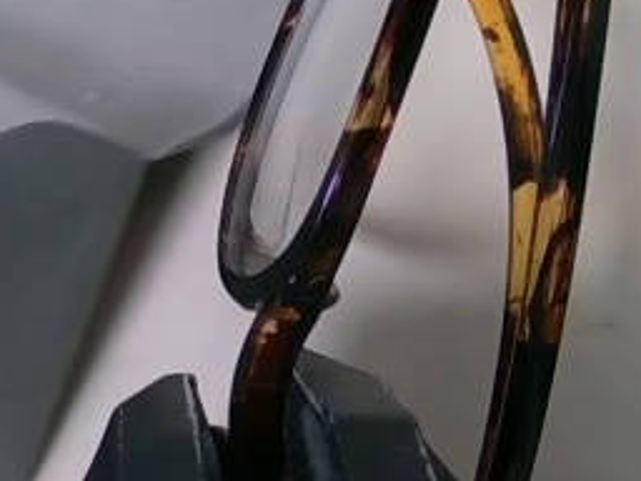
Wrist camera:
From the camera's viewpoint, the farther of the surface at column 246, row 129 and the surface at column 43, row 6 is the surface at column 43, row 6.
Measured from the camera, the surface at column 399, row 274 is 12.1 centimetres away.
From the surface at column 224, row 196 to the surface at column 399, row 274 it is 2.8 centimetres.
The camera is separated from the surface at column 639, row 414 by 10.7 centimetres.
